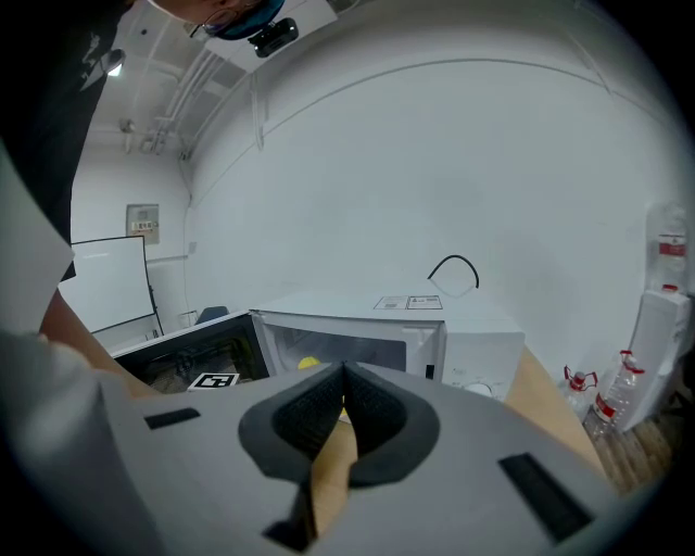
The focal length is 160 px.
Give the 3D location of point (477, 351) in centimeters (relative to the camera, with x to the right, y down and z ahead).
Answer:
(11.9, 6.7, 11.9)

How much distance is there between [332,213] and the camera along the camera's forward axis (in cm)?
77.1

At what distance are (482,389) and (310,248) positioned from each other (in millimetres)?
862

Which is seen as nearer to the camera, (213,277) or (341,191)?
(341,191)

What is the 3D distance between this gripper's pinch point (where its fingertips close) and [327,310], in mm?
143

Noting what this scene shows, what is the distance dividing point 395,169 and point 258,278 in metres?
1.080

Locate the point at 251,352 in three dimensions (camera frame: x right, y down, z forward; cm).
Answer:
(-19.0, 14.9, 28.3)

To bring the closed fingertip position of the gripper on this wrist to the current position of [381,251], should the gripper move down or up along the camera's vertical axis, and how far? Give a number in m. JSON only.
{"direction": "up", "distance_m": 0.168}

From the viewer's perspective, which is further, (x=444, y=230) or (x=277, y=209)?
(x=277, y=209)

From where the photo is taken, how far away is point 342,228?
2.507 ft

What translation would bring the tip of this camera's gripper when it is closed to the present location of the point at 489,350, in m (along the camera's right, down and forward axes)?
(0.136, 0.013, 0.007)

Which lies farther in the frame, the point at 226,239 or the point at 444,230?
the point at 226,239

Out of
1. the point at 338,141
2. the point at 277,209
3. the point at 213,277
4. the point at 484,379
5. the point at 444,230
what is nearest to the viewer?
the point at 484,379

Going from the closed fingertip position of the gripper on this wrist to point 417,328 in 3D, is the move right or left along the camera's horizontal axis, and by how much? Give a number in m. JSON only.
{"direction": "right", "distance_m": 0.086}

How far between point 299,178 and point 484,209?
915 millimetres

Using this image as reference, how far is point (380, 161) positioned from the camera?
0.632 metres

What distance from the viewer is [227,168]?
44.78 inches

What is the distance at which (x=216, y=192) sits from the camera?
49.66 inches

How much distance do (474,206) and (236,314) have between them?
818mm

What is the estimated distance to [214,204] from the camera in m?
1.299

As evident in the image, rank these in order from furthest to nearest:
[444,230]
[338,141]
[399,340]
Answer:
[338,141], [444,230], [399,340]

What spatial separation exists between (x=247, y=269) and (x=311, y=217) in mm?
714

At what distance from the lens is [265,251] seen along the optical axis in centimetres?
102.2

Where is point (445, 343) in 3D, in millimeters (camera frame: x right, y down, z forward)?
(92, 62, 133)

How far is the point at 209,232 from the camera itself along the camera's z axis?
1405 mm

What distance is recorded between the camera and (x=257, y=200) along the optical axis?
0.993 meters

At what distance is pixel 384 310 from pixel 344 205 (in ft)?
2.160
